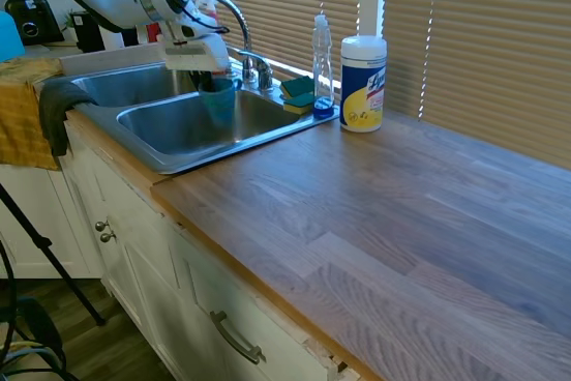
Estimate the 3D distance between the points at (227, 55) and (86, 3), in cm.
27.2
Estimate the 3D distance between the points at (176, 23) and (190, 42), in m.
0.046
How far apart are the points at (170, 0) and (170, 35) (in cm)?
13.0
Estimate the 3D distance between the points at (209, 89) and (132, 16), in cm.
24.0
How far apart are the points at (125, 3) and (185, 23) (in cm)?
12.7
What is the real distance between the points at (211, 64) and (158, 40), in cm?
16.6
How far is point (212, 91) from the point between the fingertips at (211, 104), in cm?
3.5
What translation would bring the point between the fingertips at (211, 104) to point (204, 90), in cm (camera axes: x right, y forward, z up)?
-0.7, -3.4, 2.5
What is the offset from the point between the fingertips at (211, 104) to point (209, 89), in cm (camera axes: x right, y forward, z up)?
0.5, -3.3, 2.8
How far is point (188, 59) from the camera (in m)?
0.915
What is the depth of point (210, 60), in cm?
87.6
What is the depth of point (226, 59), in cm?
88.2
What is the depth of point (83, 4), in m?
0.697
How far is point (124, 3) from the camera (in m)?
0.736
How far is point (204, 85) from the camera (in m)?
0.951
